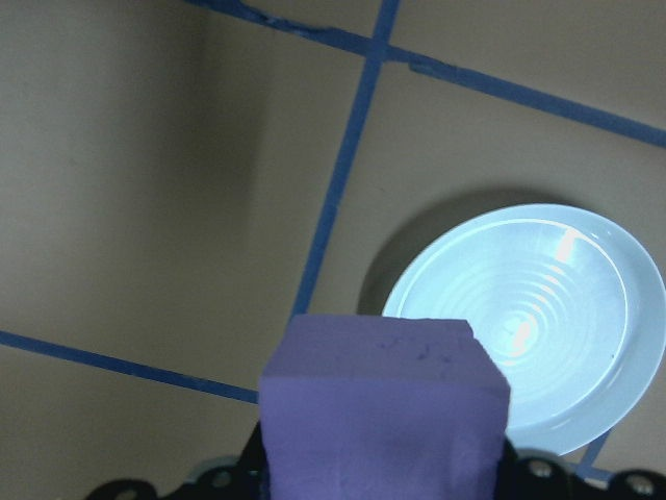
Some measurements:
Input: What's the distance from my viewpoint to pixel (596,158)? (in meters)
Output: roughly 0.292 m
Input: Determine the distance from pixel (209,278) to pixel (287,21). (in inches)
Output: roughly 6.4 in
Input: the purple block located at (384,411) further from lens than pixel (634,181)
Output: no
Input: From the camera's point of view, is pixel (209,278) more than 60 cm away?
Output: no
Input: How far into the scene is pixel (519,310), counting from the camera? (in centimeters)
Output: roughly 31.6 cm
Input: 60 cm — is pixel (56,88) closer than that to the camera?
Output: yes
